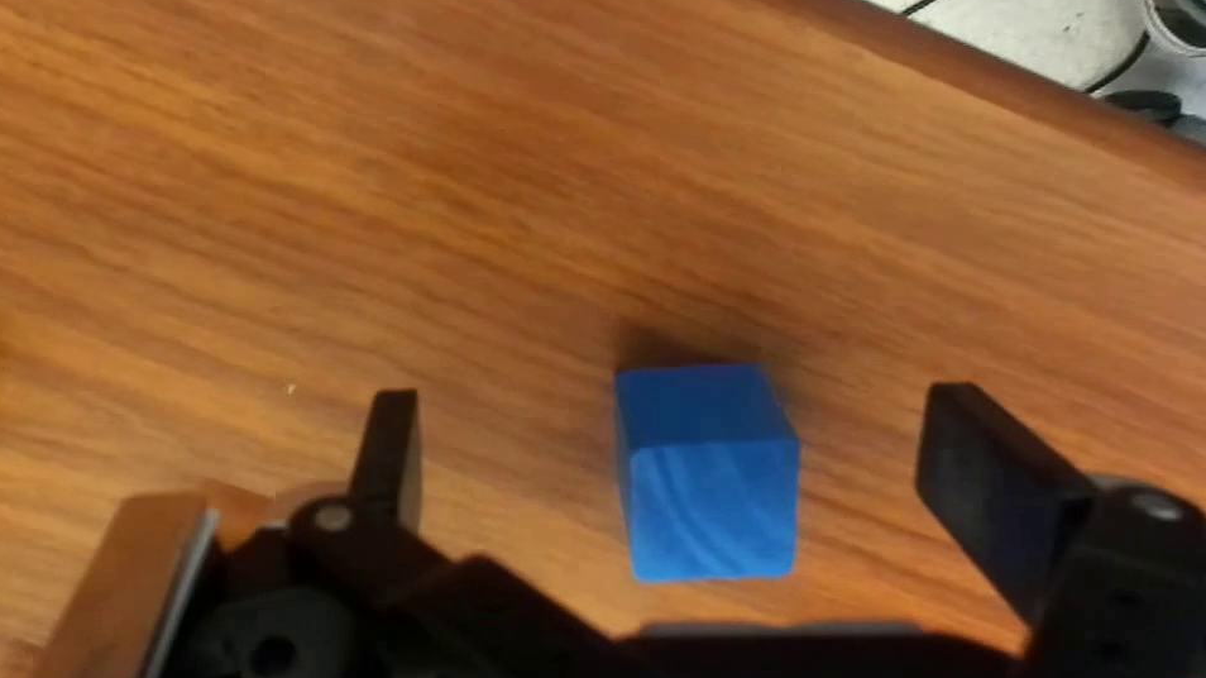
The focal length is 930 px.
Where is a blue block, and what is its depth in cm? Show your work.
Position in the image: (706, 434)
Edges: (704, 366), (713, 579)
Span in the image = sqrt((713 - 704)^2 + (579 - 366)^2) = 213 px
True span: about 3.8 cm
Distance = focal length * true span / span in the image = 930 * 3.8 / 213 = 16.6 cm
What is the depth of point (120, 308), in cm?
18.5
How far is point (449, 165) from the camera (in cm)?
17.1
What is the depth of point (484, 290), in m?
0.181
